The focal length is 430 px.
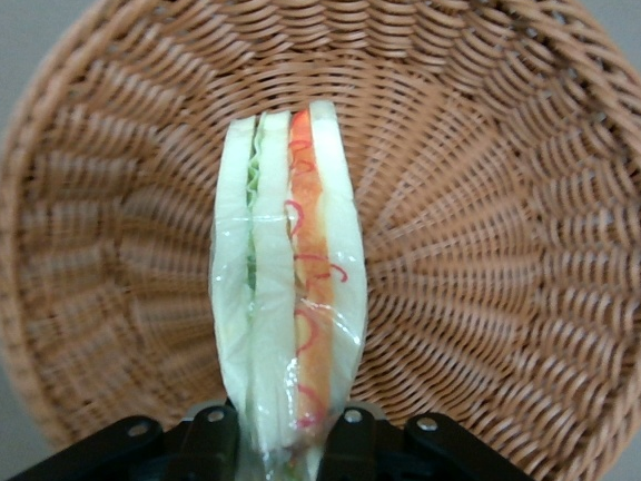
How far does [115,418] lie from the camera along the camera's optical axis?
21.4 cm

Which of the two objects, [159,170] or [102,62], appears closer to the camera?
[102,62]

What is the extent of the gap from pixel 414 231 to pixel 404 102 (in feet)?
0.207

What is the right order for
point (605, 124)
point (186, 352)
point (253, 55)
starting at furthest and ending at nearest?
1. point (186, 352)
2. point (253, 55)
3. point (605, 124)

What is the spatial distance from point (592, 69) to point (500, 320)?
0.124 m

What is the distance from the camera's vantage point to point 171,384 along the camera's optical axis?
0.770 ft

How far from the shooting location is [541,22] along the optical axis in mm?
157

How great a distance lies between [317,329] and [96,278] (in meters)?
0.141

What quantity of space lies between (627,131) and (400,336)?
0.449 ft

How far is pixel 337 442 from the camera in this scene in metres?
0.104

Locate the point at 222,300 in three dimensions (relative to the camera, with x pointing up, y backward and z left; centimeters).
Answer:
(-2.0, -14.2, 3.2)

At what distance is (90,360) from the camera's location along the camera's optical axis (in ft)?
0.700

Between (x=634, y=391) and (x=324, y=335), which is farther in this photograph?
(x=634, y=391)

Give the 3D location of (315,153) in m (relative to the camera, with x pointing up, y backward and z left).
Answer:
(0.034, -0.169, 0.002)

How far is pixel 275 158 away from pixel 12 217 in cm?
11.2

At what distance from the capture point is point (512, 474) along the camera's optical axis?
93 mm

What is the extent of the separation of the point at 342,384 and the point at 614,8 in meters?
0.222

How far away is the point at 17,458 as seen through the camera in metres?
0.259

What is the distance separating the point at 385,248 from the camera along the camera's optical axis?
0.223 metres

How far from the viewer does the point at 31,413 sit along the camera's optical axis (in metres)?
0.194

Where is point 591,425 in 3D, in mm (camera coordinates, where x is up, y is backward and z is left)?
(-83, -190, -121)

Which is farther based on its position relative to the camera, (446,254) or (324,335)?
(446,254)

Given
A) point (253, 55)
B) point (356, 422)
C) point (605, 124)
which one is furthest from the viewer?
point (253, 55)
